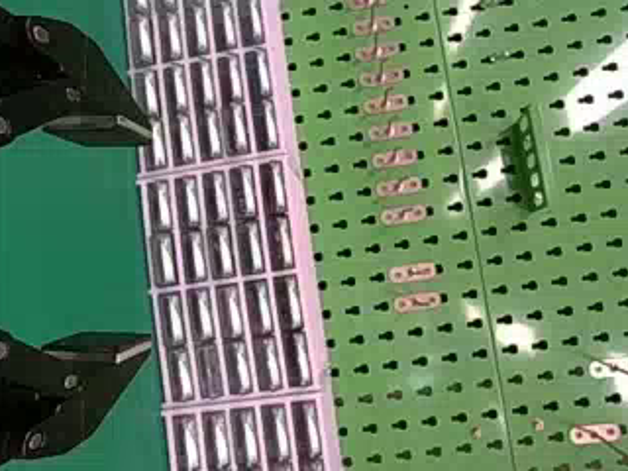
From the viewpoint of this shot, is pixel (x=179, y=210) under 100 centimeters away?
yep

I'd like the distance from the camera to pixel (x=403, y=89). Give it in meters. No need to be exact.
0.75 meters

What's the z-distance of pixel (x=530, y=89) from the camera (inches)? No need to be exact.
28 inches

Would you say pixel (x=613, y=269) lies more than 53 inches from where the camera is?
nope

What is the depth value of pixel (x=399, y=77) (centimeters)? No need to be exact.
75 centimeters

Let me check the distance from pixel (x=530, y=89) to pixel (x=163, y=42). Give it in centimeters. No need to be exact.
61 centimeters

